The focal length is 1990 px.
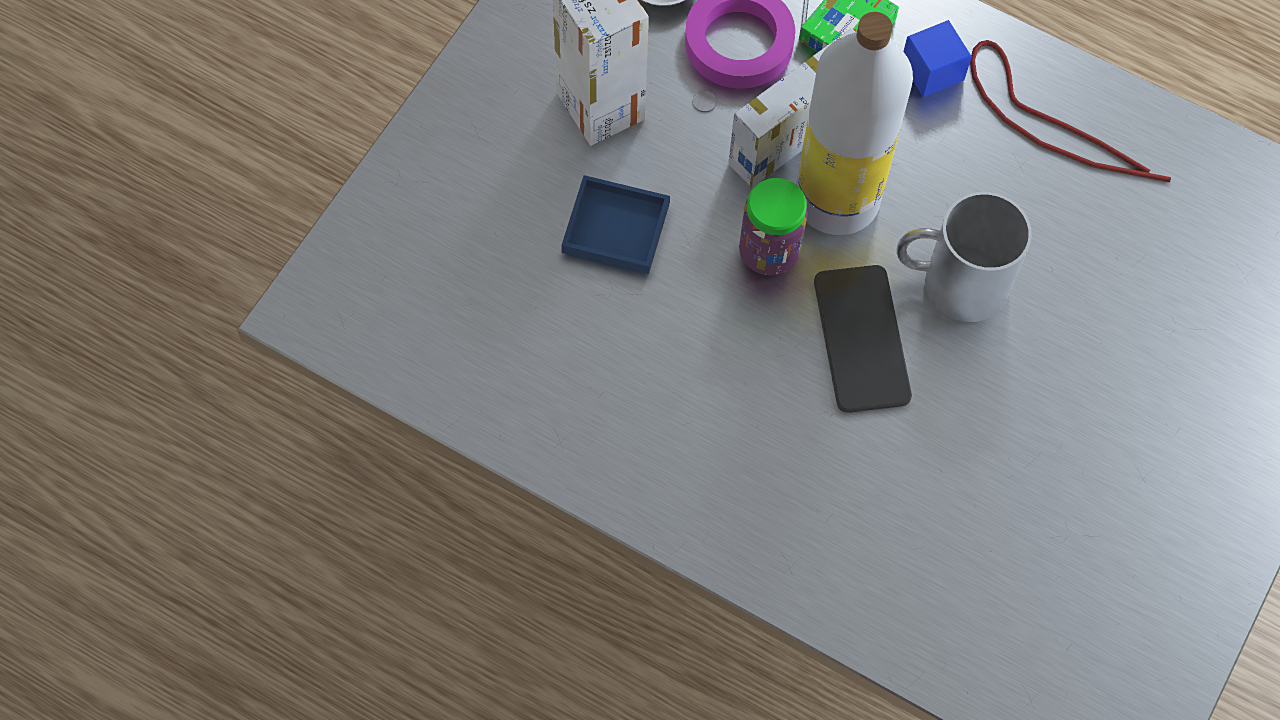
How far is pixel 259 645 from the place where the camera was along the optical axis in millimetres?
2465

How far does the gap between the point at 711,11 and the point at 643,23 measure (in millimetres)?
215

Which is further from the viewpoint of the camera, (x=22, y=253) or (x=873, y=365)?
(x=22, y=253)

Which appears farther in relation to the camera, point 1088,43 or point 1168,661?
point 1088,43

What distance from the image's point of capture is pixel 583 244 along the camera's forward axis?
2003mm

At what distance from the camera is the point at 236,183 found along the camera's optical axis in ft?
8.954

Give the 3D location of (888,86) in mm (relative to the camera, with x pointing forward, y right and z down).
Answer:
(1790, 223, -246)

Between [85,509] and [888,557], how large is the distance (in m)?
1.146

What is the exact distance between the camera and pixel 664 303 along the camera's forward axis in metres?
1.981

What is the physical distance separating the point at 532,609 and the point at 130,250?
74.4 centimetres

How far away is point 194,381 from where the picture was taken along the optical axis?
2608mm

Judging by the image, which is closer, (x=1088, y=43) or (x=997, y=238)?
(x=997, y=238)

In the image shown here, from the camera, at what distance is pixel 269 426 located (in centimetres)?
258.4

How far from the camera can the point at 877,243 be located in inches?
79.24

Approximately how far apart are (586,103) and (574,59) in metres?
0.054

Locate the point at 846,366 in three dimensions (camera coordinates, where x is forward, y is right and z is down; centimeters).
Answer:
(194.8, 20.2, 0.6)

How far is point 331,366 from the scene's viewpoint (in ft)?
6.388
